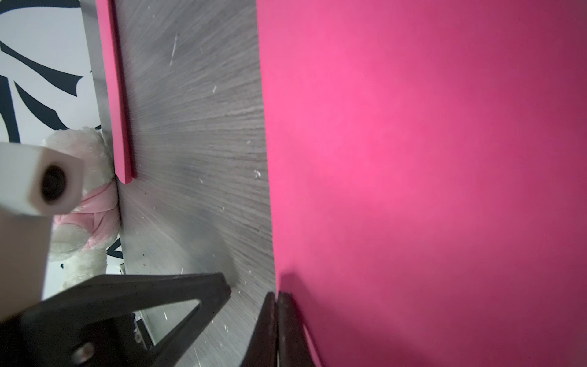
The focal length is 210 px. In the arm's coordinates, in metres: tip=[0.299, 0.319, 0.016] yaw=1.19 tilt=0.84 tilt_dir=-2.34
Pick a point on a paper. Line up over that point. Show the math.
Paper: pixel (412, 158)
Going straight down, the gripper lands at: (285, 302)
Gap right in the picture ≈ 0.046 m
Gap up in the picture ≈ 0.064 m
Picture right, in the arm's axes = (cos(yaw), sin(yaw)) = (cos(1.19), sin(1.19)) = (0.372, 0.928)
Picture up, in the arm's axes = (-sin(yaw), cos(yaw)) = (-0.928, 0.372)
Move = gap right × picture right + gap up × picture up = 0.046 × (0.372, 0.928) + 0.064 × (-0.928, 0.372) = (-0.042, 0.066) m
New position = tip + move = (0.299, 0.319) + (-0.042, 0.066) = (0.257, 0.385) m
Distance to move = √((-0.042)² + 0.066²) = 0.078 m
Lined up before moving (within 0.02 m)? 0.078 ≥ 0.02, so no
